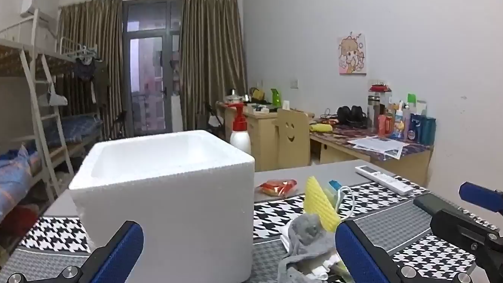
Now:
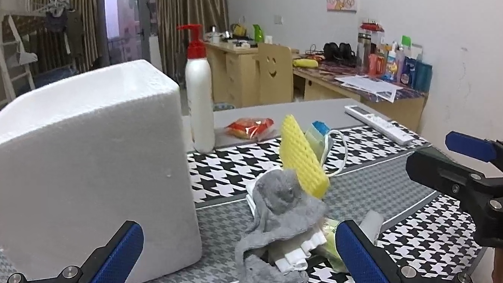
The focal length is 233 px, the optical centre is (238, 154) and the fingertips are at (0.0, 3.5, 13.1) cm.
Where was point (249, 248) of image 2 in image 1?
[290, 262]
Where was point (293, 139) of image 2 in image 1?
[314, 194]
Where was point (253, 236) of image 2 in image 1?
[290, 257]
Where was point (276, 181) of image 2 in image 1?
[305, 221]
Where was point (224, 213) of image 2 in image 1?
[264, 249]
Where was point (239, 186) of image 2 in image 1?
[273, 230]
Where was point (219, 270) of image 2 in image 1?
out of view
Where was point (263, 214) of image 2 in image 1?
[295, 245]
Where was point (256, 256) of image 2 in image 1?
[293, 267]
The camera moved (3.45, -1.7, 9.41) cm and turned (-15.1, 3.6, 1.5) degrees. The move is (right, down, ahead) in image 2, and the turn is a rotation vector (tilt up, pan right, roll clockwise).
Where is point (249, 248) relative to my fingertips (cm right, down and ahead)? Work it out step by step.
Same point in image 1: (290, 262)
Lens distortion: too large to triangulate
Estimated depth ≈ 16.1 cm
Right of the camera ≈ 0.8 cm
Down from the camera ≈ 6.9 cm
From the fingertips = (right, down, depth) - fingertips = (0.8, 6.9, 16.1) - (0.0, 3.5, 13.1) = (0.8, 3.4, 3.0) cm
Would closing now pinch that exact spot? no
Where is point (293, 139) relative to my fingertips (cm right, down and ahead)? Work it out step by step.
Same point in image 1: (314, 194)
Lens distortion: too large to triangulate
Estimated depth ≈ 22.5 cm
Right of the camera = (x - centre x) · depth / focal length = (293 - 238) · 22.5 / 233 = 5.3 cm
Down from the camera = (y - centre y) · depth / focal length = (139 - 154) · 22.5 / 233 = -1.4 cm
From the fingertips = (right, down, depth) - fingertips = (5.3, -1.4, 22.5) - (0.0, 3.5, 13.1) = (5.3, -4.9, 9.4) cm
Would closing now pinch that exact spot? no
